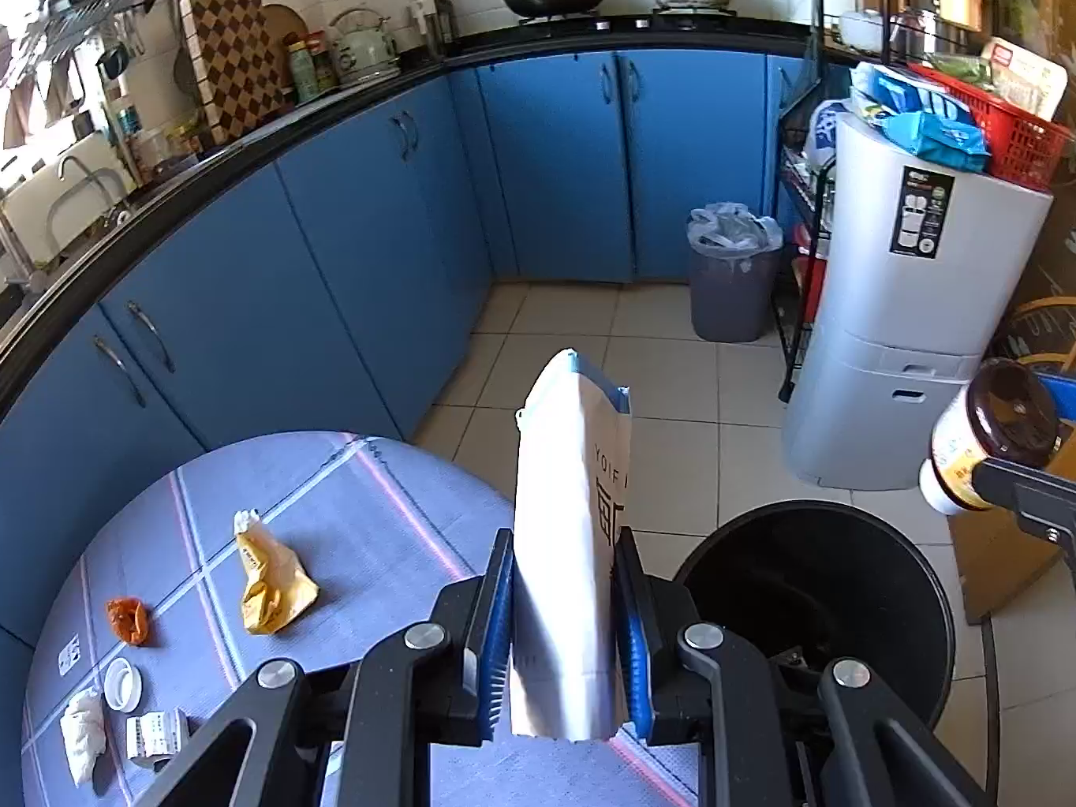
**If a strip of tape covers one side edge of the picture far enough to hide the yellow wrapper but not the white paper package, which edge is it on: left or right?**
Left

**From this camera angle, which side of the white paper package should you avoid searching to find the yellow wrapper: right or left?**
Right

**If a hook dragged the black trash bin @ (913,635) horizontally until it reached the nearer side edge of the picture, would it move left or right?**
Right

